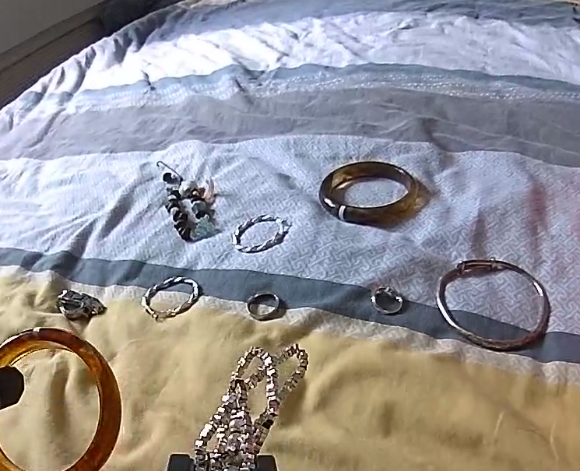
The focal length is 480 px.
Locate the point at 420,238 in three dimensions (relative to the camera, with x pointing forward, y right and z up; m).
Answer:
(0.318, 0.088, 0.000)

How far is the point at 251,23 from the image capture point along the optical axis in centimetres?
101.9

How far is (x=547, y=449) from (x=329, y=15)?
0.94 meters

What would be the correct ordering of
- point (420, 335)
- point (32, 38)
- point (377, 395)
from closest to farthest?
point (377, 395) < point (420, 335) < point (32, 38)

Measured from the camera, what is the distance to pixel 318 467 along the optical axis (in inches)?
7.73

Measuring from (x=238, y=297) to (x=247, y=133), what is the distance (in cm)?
24.3

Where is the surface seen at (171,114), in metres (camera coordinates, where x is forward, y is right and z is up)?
(0.615, -0.150, 0.165)

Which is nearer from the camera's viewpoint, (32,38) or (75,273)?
(75,273)

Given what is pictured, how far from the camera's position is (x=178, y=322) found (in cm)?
29.3

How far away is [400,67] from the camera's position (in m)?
0.61

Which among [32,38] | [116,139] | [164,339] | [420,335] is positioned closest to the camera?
[420,335]

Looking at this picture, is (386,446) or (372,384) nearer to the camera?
(386,446)

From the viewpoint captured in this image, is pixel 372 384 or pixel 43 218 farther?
pixel 43 218

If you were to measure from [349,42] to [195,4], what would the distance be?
85.9cm

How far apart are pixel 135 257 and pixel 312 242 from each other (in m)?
0.14

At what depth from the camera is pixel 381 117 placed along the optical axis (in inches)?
18.43

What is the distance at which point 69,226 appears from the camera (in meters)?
0.42

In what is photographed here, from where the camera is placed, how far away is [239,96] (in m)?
0.60

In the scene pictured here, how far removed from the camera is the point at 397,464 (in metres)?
0.19

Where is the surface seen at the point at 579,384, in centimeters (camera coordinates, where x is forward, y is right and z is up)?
(21.2, 15.5, -6.7)

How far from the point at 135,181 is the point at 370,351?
30.3 cm

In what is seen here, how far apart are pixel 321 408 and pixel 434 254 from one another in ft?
0.44

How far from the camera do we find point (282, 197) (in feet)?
1.24
